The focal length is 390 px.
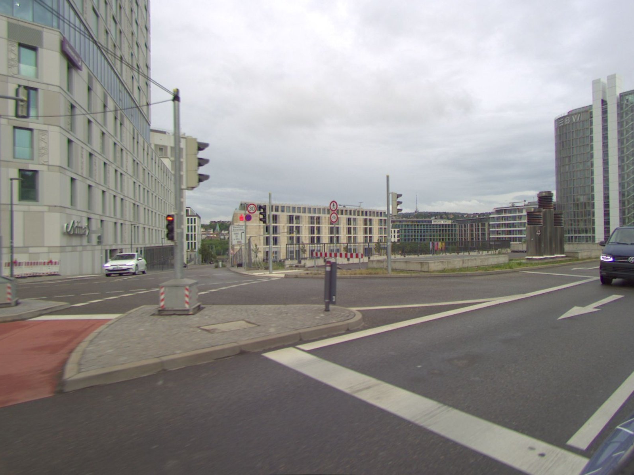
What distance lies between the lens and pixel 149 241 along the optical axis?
210 feet

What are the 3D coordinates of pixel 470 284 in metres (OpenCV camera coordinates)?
(4.91, 1.44, 12.68)

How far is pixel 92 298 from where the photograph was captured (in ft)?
35.9

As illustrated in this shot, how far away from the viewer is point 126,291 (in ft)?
41.7

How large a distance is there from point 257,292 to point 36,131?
2637 centimetres

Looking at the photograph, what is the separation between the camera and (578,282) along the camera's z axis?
13.3 m

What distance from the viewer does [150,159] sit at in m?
66.0

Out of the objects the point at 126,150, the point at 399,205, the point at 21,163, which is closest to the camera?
the point at 399,205

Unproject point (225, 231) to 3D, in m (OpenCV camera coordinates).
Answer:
(-7.72, -0.49, 33.13)

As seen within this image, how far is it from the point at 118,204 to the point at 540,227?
42.1 metres

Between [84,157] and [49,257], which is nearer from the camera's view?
[49,257]

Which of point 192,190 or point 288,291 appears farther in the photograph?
point 288,291

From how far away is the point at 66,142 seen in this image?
3028 cm

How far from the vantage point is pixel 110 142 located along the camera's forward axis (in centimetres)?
4208

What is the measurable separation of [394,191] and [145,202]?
5321 cm

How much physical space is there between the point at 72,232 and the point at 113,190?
44.2ft

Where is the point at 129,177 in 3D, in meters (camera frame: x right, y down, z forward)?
(-24.22, -7.44, 50.51)

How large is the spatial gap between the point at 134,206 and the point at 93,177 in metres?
17.3

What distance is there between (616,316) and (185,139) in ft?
29.0

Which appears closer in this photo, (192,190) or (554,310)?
(192,190)

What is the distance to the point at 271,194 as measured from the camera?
1922cm

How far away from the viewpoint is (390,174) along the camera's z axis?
1626 cm

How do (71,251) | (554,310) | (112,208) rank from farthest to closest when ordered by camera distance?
1. (112,208)
2. (71,251)
3. (554,310)
